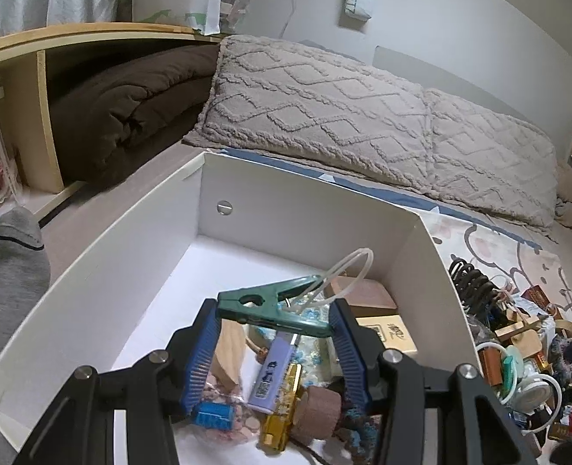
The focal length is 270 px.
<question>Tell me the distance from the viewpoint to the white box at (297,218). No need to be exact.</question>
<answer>approx. 309 mm</answer>
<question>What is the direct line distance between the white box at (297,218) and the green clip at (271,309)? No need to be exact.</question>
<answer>approx. 207 mm</answer>
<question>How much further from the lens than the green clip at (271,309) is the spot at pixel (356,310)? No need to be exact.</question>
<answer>approx. 151 mm</answer>
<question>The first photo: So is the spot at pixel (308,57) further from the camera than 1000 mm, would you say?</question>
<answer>no</answer>
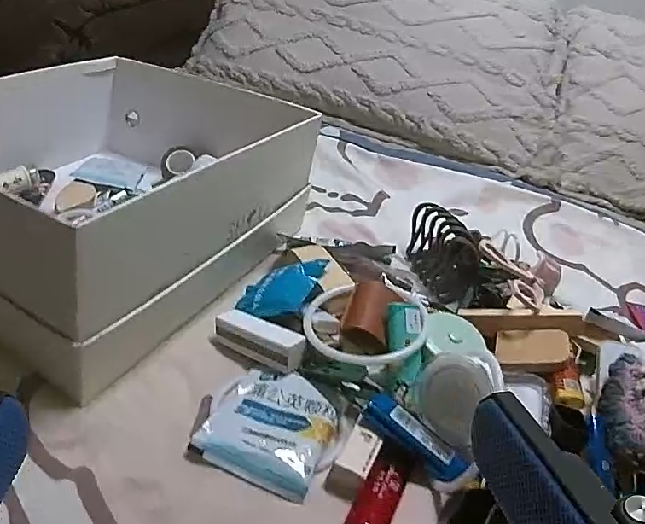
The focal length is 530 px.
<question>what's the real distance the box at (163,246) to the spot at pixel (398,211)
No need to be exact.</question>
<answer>approx. 326 mm</answer>
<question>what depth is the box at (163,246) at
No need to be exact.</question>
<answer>approx. 297 mm</answer>
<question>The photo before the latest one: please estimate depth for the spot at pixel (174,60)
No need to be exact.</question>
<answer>approx. 455 mm</answer>
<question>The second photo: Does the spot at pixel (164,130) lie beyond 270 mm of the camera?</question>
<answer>yes</answer>
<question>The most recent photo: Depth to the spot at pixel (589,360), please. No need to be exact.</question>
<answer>approx. 348 mm</answer>
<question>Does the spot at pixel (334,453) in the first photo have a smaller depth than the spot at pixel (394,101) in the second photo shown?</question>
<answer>yes</answer>
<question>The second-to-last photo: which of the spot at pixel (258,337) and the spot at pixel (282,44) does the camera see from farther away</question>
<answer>the spot at pixel (282,44)</answer>
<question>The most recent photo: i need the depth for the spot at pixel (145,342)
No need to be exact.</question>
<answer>approx. 313 mm</answer>
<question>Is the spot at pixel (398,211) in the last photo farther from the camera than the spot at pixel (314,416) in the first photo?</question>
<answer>yes</answer>
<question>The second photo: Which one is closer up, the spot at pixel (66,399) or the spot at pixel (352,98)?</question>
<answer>the spot at pixel (66,399)</answer>
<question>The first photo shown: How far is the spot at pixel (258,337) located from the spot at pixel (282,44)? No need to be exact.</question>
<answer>approx. 752 mm</answer>
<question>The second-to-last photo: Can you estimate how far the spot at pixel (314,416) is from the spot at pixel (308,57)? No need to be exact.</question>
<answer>approx. 776 mm</answer>
